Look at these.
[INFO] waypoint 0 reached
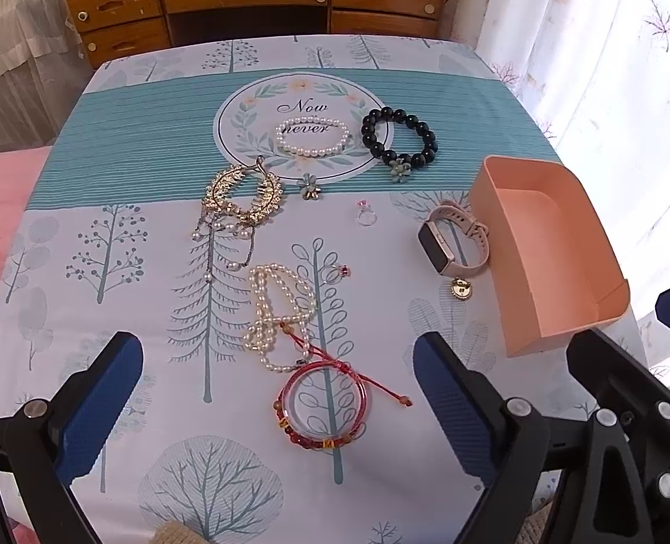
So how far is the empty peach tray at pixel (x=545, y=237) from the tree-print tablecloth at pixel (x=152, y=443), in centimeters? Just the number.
39.8
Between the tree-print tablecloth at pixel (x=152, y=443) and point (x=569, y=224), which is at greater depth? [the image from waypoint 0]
point (x=569, y=224)
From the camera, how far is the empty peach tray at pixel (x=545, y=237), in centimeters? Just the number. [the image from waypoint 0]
32.0
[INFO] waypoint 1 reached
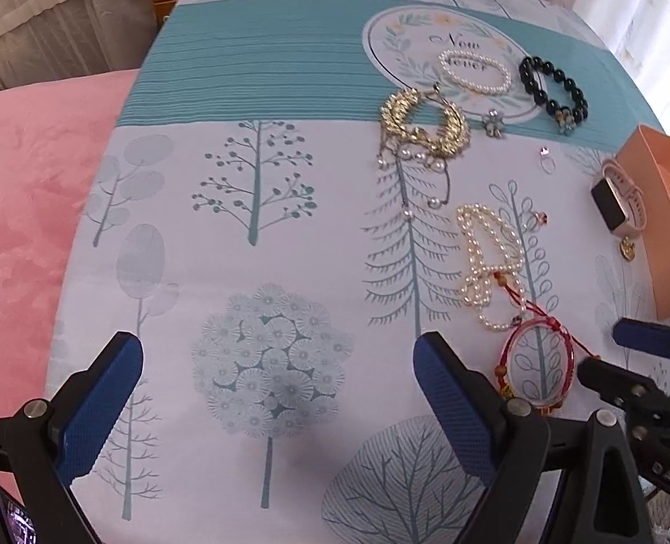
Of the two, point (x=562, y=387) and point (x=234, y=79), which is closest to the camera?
point (x=562, y=387)
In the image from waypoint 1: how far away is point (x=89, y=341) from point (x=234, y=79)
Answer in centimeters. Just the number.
25.0
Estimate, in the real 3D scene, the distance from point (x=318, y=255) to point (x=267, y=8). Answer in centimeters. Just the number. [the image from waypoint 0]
91.2
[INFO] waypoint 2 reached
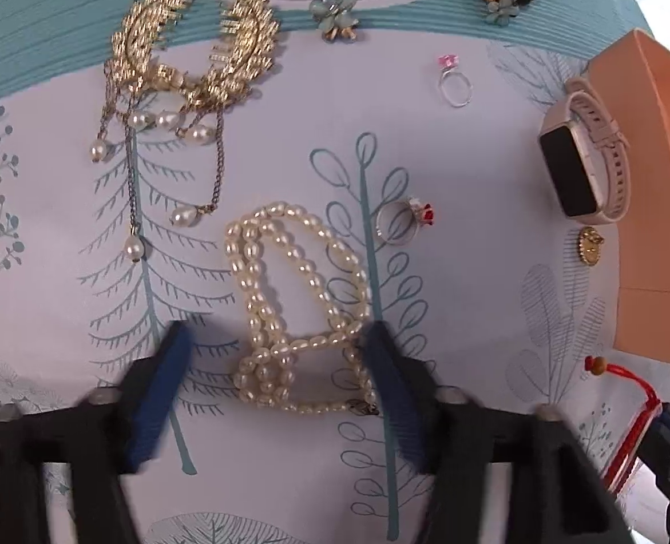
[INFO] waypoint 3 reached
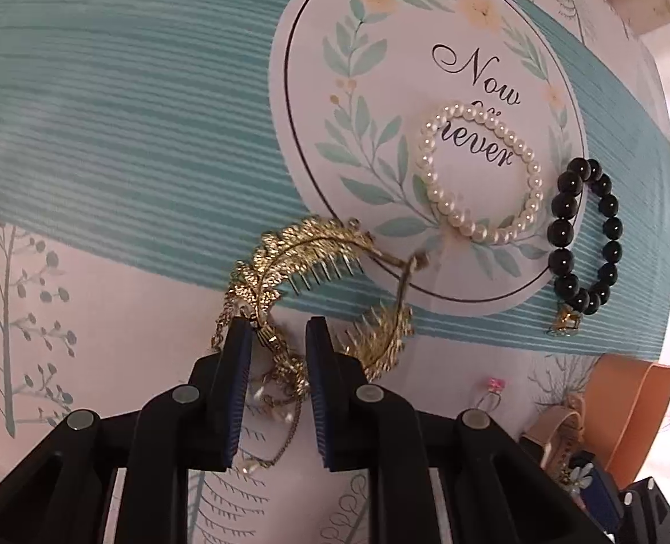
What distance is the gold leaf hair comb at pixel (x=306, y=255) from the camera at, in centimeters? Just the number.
13.5
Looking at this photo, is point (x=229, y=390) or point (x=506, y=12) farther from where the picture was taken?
point (x=506, y=12)
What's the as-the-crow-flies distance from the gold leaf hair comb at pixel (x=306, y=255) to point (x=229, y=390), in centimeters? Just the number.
6.7
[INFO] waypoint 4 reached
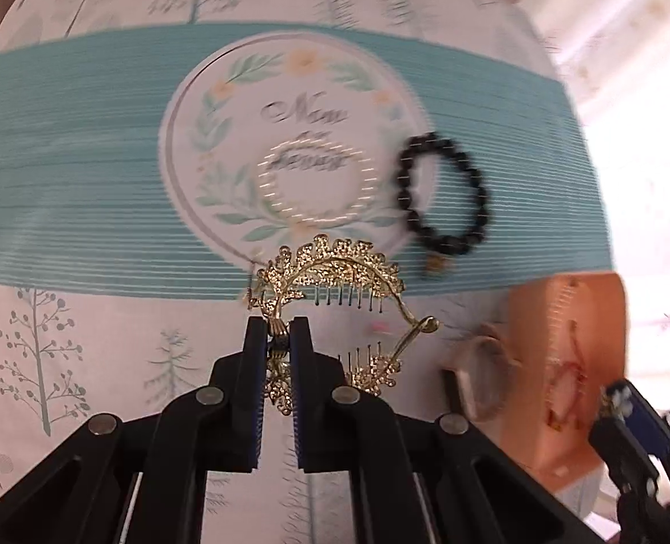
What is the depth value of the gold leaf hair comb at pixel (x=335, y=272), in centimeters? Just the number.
14.3
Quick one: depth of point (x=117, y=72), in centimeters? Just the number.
20.8
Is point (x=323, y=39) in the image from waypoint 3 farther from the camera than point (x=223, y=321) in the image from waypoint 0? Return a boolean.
false
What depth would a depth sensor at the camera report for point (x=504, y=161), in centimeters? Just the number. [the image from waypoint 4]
27.7
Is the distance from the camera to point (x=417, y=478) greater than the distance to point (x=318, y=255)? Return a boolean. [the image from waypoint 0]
false
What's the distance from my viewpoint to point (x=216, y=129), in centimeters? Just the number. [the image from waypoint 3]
12.3
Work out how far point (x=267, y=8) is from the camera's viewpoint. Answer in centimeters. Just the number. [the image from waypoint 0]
79.5
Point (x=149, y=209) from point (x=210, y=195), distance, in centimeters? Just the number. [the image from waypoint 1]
4.7
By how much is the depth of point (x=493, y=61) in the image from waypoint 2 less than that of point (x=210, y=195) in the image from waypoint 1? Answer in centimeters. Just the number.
9.1
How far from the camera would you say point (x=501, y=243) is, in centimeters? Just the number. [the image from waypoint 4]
26.4
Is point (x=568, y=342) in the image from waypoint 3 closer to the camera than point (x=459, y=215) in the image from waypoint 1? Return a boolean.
true
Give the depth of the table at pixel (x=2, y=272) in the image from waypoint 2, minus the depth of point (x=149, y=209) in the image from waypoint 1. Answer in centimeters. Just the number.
-11.6
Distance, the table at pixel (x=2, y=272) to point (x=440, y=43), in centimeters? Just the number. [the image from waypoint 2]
22.9
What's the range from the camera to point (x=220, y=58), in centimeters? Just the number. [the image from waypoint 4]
22.9
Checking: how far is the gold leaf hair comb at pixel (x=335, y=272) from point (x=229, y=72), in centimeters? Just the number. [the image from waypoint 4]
19.2
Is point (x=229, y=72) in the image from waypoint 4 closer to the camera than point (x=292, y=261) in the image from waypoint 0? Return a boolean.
true
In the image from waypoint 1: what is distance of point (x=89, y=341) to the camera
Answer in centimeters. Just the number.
18.6
